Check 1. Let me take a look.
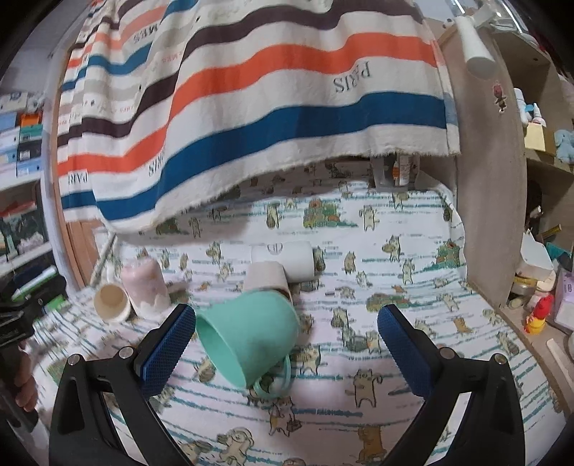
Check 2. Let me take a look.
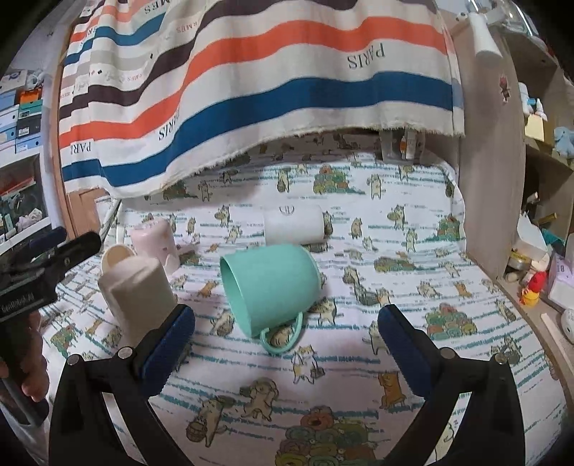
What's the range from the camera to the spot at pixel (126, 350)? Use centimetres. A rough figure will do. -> 6
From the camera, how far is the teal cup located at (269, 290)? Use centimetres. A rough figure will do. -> 20
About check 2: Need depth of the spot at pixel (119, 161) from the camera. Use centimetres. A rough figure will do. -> 44
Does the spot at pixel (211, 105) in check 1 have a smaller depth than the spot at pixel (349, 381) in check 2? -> No.
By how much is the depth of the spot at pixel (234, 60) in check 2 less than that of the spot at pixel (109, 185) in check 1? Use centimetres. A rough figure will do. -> 13
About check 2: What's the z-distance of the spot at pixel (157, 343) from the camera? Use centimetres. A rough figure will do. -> 7
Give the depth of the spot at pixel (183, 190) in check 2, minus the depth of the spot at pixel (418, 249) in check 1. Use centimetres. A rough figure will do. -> 11
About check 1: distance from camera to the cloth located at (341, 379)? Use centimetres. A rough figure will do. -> 20
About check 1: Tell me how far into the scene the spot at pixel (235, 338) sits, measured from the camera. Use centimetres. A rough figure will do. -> 18
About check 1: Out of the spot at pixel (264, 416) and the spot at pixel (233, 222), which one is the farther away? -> spot at pixel (233, 222)
